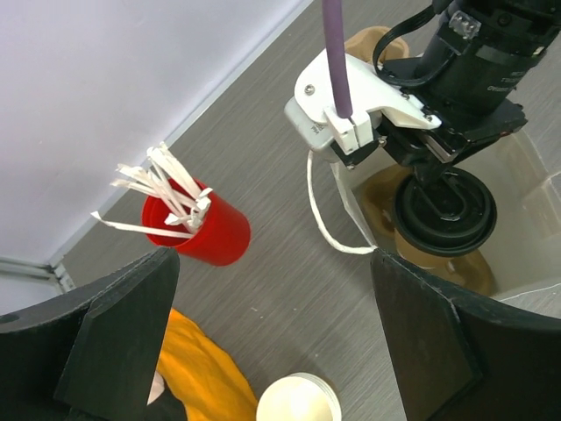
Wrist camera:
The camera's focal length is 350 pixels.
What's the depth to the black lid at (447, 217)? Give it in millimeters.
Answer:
295 mm
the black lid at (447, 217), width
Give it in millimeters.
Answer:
84 mm
